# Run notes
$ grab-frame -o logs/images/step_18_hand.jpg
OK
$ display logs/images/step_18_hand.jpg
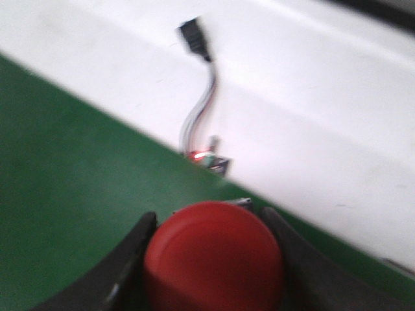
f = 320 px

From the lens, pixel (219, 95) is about 27.6 cm away.
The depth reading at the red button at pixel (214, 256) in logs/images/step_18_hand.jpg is 8.1 cm.
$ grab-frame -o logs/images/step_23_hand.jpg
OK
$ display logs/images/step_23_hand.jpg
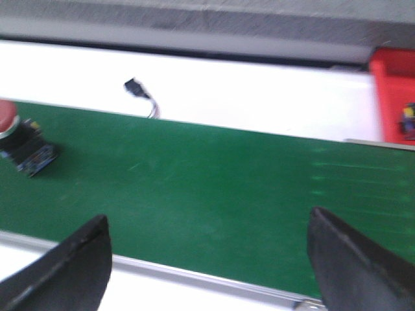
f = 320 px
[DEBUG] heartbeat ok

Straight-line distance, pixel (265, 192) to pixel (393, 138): 17.0 cm.
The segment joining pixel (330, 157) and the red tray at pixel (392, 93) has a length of 19.0 cm.
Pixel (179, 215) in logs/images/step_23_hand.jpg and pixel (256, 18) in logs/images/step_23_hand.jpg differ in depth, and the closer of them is pixel (179, 215) in logs/images/step_23_hand.jpg.
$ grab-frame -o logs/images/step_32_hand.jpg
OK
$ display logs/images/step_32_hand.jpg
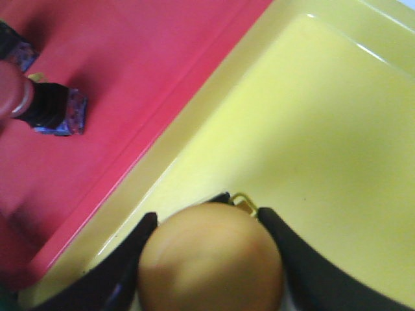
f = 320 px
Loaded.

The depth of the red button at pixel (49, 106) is 22.7 cm.
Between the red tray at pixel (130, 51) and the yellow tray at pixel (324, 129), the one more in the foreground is the yellow tray.
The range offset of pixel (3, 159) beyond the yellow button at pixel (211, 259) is 19.1 cm.
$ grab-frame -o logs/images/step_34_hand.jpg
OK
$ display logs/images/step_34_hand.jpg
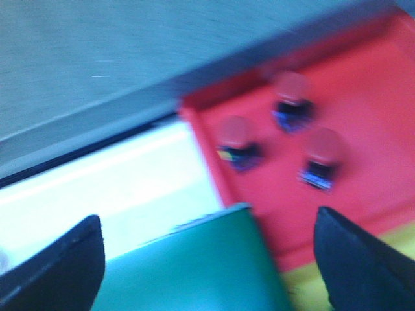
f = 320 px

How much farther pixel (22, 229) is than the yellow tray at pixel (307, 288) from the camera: 10.0 cm.
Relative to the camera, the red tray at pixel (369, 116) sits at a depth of 38.6 cm.
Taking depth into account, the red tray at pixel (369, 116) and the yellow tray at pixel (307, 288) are 21.4 cm apart.
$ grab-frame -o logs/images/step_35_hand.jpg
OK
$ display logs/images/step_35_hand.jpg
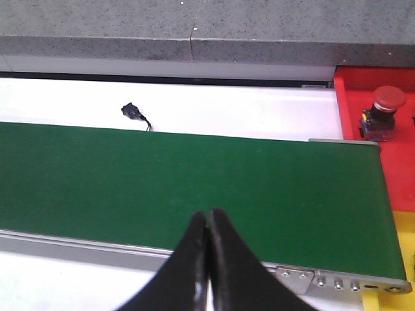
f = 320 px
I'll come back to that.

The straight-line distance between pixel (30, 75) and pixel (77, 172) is 34.3 cm.
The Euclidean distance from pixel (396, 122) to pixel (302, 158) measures 15.6 cm.
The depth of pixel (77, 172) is 36.9 cm.
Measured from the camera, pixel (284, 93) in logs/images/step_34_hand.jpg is 33.8 cm away.
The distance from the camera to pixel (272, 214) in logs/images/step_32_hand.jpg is 10.8 cm.
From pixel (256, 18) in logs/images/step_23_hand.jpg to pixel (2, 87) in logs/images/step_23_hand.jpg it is 37.6 cm.
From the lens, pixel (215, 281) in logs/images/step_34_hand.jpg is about 26.8 cm away.
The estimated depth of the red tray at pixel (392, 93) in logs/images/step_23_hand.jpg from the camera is 41.8 cm.
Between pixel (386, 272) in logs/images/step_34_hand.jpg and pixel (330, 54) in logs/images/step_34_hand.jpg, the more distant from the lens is pixel (330, 54) in logs/images/step_34_hand.jpg.
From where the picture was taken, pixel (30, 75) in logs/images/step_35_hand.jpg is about 60.4 cm away.
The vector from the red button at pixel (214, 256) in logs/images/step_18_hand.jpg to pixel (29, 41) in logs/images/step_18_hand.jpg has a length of 31.0 cm.
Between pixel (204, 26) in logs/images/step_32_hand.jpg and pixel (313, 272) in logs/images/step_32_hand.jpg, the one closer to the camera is pixel (313, 272) in logs/images/step_32_hand.jpg.
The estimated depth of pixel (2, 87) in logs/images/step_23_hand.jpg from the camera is 47.0 cm.
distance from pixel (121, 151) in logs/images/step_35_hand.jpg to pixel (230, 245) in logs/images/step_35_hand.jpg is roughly 31.8 cm
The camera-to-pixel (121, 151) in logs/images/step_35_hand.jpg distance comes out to 38.3 cm.
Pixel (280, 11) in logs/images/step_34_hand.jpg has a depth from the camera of 37.4 cm.
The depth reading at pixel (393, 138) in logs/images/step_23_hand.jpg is 34.8 cm.
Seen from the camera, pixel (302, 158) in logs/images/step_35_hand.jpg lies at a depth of 35.3 cm.
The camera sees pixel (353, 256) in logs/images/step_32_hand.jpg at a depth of 20.9 cm.
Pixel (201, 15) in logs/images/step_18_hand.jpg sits 28.8 cm from the camera.
